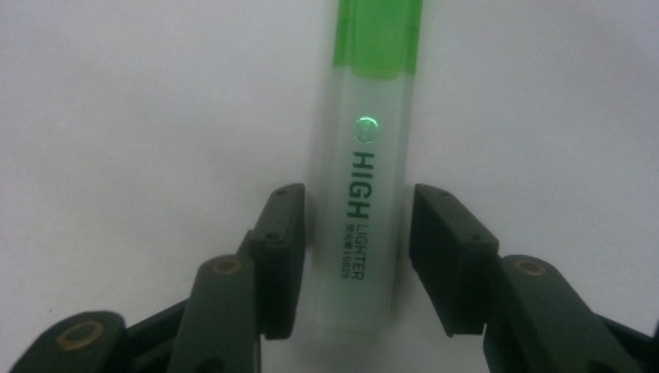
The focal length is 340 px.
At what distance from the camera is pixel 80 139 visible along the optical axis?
0.115m

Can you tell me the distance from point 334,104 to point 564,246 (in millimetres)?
97

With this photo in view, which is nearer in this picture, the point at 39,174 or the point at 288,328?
the point at 288,328

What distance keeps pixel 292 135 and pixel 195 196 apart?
40mm

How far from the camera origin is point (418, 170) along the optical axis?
4.59 inches

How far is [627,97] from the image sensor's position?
0.114 metres

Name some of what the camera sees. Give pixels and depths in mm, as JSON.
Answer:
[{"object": "green-capped highlighter", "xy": [366, 156], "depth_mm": 89}]

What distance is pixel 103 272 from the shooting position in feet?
0.394

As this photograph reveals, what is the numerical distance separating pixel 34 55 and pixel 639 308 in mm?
229

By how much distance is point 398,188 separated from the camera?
9.3 centimetres

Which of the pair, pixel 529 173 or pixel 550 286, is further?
pixel 529 173

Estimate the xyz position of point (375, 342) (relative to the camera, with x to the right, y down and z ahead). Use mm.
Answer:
(17, 56, 121)

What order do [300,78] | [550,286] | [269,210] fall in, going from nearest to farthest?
[550,286] < [269,210] < [300,78]

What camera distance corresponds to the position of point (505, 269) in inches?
2.60

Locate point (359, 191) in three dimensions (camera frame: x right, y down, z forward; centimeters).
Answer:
(0.8, 0.2, 9.0)

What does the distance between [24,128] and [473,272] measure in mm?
147

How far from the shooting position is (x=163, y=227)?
0.118 metres

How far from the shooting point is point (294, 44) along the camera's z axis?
0.367 feet
